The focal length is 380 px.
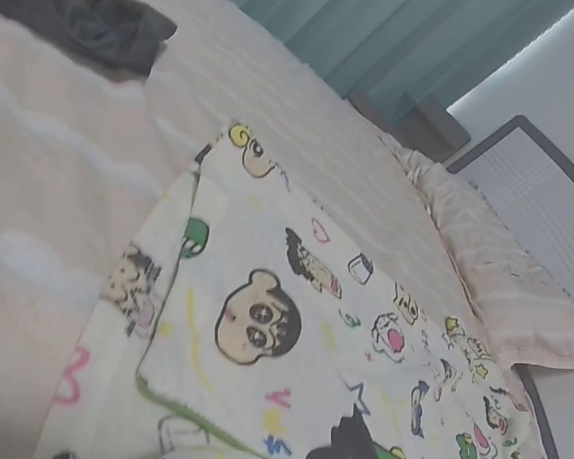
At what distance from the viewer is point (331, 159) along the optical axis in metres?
0.531

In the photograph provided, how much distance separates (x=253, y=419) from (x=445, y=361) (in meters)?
0.287

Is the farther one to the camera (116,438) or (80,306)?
(80,306)

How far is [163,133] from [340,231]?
0.173 metres

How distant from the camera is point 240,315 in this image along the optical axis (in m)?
0.165

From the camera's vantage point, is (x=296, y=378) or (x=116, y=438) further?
(x=296, y=378)

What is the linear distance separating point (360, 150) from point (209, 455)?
72.5 cm

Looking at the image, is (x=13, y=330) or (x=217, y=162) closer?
(x=13, y=330)

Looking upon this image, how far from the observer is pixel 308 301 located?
234mm

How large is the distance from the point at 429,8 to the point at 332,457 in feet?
5.515

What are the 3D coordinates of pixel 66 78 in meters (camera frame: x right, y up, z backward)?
(-0.122, 0.094, -0.194)

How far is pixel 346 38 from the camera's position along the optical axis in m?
1.448

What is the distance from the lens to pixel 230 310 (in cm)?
16.2

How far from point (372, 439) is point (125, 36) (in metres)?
0.290

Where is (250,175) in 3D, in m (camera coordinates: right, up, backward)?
(-0.025, 0.038, -0.269)

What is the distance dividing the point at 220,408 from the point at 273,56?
79.8 centimetres

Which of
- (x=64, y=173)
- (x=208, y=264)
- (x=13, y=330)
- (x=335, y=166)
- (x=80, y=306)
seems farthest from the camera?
(x=335, y=166)

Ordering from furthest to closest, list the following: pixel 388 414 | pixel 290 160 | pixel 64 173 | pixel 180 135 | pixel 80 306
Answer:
1. pixel 290 160
2. pixel 180 135
3. pixel 388 414
4. pixel 64 173
5. pixel 80 306

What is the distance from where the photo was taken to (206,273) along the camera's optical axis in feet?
0.545

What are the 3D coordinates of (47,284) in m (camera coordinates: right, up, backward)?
(-0.078, -0.016, -0.108)

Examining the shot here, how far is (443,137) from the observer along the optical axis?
153.6 centimetres

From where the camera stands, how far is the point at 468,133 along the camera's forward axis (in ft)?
5.020

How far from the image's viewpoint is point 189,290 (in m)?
0.152
